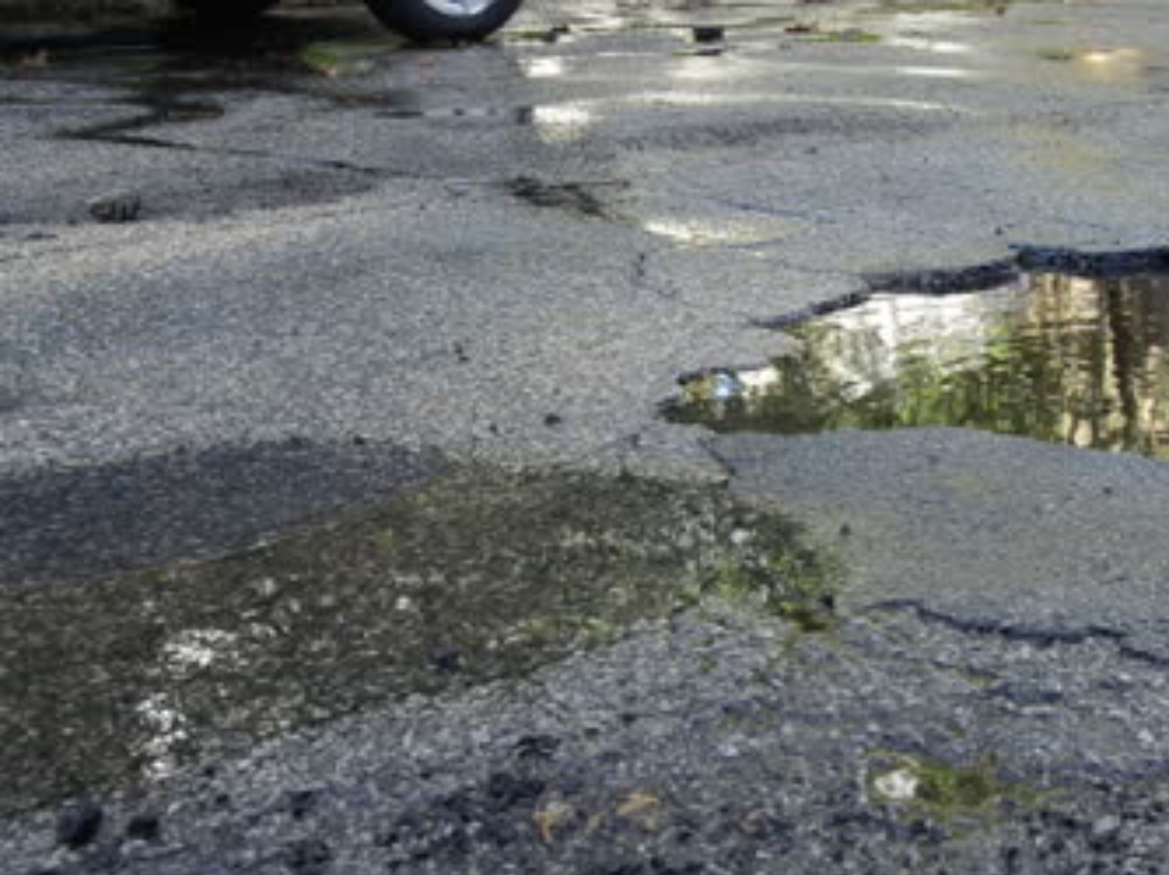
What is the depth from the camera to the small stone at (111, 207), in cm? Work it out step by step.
Edge pixels: (86, 208), (143, 208)
Real size across the view ≈ 17.4 cm
Apparent size = 143 - 86 = 57 px
Focal length ≈ 1780 px
Depth = focal length · real size / apparent size = 1780 · 17.4 / 57 = 543.4 cm
